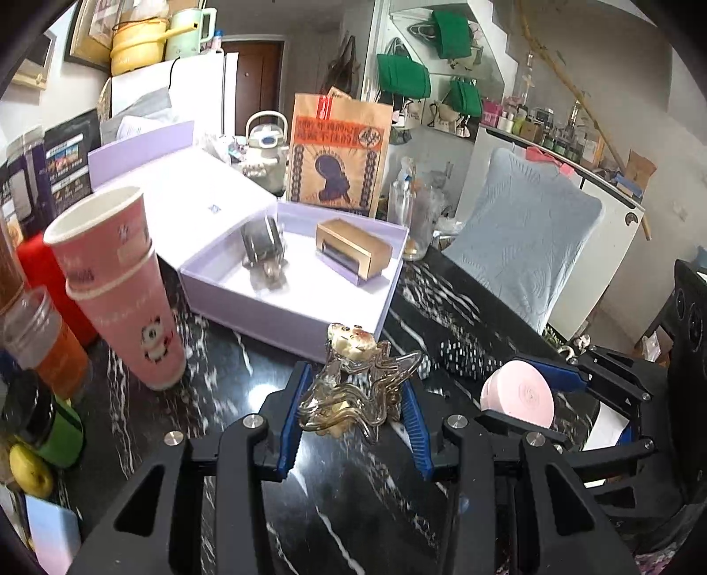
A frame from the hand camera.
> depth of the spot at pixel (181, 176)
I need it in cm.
Looks like 33 cm.
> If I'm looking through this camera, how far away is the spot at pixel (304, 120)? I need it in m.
I'd estimate 0.34 m.
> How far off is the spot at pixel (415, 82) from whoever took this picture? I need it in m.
Close to 1.47 m.
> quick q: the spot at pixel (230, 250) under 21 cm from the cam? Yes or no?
No
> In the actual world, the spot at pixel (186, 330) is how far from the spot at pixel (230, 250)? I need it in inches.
Just about 5 in.
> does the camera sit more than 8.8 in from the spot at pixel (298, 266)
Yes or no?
Yes
